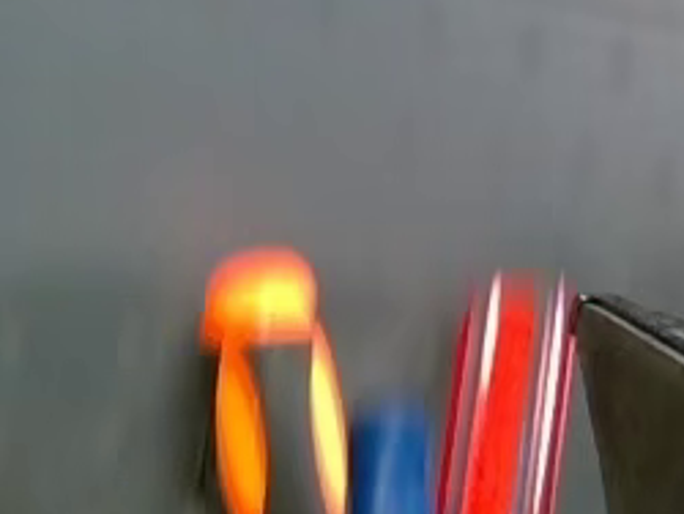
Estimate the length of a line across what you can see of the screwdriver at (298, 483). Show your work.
True span ≈ 2.3 cm
Edges: (220, 489), (345, 481)
Span in the image = √((345 - 220)² + (489 - 481)²) = 125 px
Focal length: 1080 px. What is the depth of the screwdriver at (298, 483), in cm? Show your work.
Distance from the camera = focal length · true span / span in the image = 1080 · 2.3 / 125 = 19.9 cm
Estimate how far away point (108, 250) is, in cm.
21.3
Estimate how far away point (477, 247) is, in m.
0.24
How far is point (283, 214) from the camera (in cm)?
22.2
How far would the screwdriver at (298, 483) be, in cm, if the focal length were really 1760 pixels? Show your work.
Distance from the camera = focal length · true span / span in the image = 1760 · 2.3 / 125 = 32.4 cm
